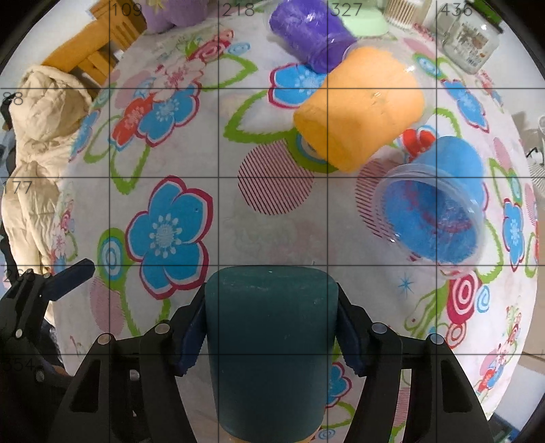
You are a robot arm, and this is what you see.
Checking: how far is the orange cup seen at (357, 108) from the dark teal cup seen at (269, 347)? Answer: 12.5 centimetres
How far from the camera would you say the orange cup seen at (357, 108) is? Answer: 9.2 centimetres
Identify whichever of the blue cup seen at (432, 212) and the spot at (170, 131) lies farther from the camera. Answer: the spot at (170, 131)
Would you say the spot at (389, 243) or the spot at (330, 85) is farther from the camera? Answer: the spot at (389, 243)
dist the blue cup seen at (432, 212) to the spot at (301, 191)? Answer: 10.6 centimetres
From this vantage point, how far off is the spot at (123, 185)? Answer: 16.1 centimetres
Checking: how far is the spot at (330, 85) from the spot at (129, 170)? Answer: 18.6 centimetres
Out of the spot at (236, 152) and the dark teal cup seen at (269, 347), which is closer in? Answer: the dark teal cup seen at (269, 347)
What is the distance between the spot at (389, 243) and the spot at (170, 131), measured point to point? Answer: 20.8 centimetres
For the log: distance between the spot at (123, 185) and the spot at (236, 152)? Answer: 11.7 centimetres
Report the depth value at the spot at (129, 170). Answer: 16.3 centimetres
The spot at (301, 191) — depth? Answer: 14.4 centimetres
